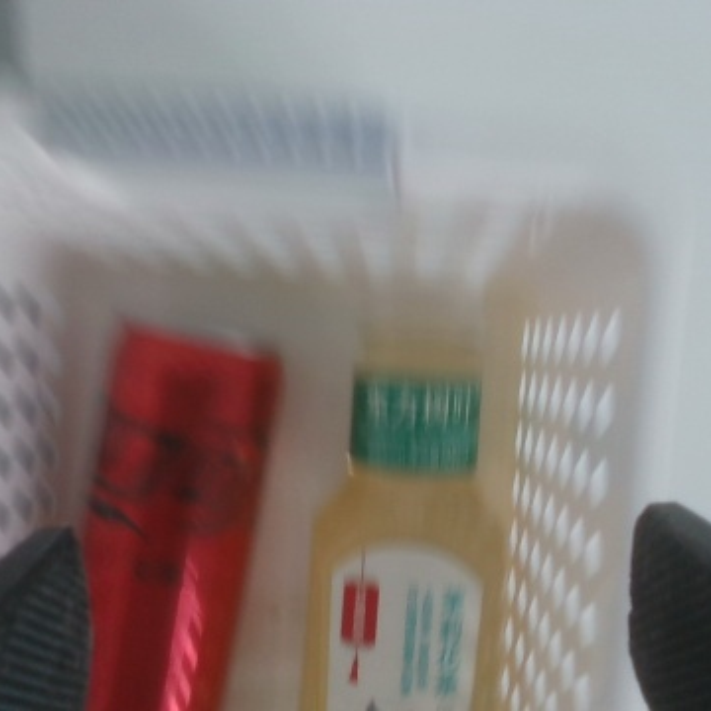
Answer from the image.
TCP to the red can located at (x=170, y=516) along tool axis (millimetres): 127
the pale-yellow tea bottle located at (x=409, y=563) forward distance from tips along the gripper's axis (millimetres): 109
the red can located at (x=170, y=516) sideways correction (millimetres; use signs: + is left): 54
